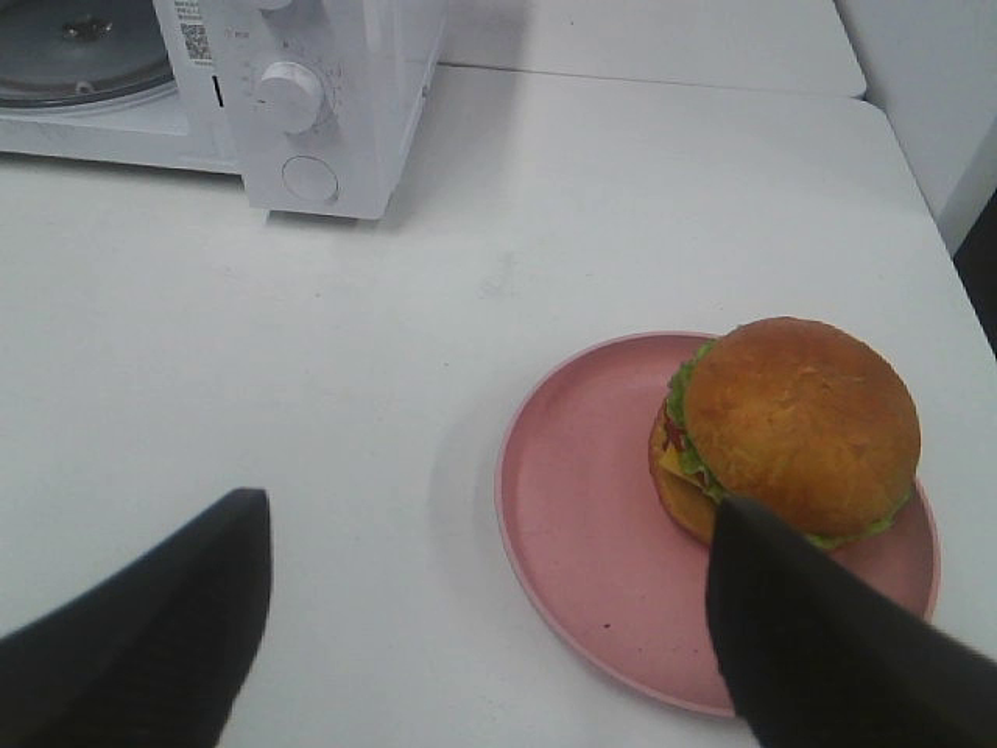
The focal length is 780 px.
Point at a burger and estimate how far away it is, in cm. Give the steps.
Pixel: (795, 415)
Edge pixels: (654, 425), (919, 439)
Span in the image = √((919 - 654)² + (439 - 425)²) = 265 px
Actual span ≈ 11.9 cm
Depth = focal length · actual span / span in the image = 780 · 11.9 / 265 = 35.0 cm
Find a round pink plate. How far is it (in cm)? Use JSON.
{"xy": [584, 513], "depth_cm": 39.7}
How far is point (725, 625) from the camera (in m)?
0.117
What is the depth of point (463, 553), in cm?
38.7
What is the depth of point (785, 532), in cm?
11.1
